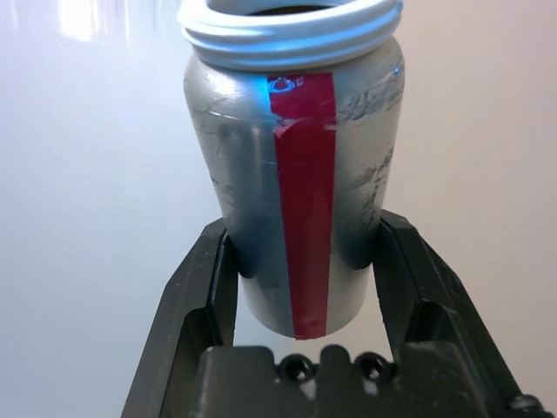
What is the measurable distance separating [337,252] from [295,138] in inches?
1.54

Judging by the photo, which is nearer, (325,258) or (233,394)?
(233,394)

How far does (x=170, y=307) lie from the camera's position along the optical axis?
7.9cm

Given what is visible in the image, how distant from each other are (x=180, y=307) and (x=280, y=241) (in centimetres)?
2.9

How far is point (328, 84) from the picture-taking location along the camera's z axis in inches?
2.55

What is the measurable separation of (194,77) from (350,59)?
0.107 ft

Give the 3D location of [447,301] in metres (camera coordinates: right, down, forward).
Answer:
(0.037, 0.020, 0.074)

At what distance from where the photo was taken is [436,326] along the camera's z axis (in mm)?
75

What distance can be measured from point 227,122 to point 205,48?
0.014m

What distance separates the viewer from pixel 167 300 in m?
0.081

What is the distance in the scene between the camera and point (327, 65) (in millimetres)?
64

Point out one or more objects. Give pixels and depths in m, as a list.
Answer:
- bottle (296, 173): 0.074 m

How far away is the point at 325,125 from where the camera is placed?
6.7 centimetres

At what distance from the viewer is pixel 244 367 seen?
0.060m

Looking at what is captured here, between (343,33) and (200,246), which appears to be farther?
(200,246)

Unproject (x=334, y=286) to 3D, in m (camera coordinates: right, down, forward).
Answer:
(0.017, 0.023, 0.104)

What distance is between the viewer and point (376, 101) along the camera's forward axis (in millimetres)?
69
